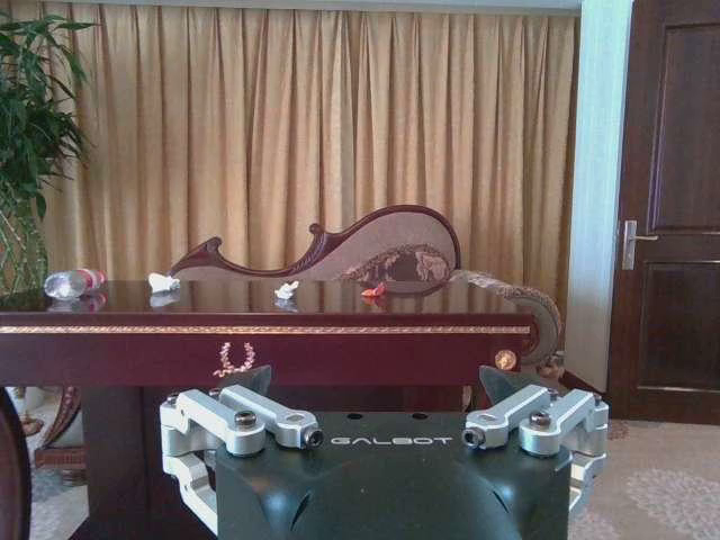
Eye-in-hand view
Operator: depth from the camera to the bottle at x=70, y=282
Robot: 1.0 meters
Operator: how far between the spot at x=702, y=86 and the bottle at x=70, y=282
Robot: 2.6 meters
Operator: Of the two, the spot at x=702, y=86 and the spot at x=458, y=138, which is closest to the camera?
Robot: The spot at x=702, y=86
